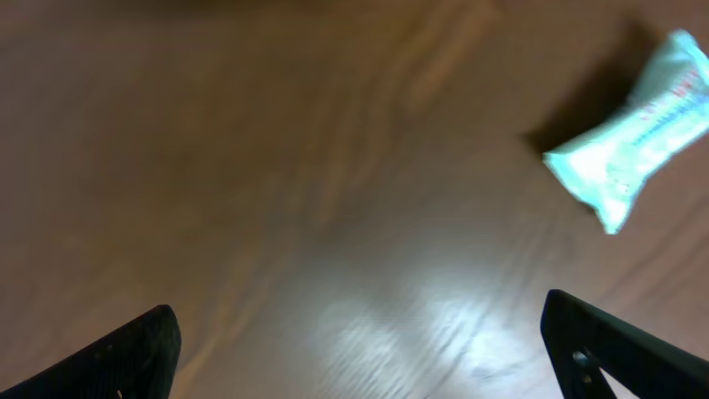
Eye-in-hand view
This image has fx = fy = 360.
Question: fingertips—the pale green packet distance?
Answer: 25.8 centimetres from the fingertips.

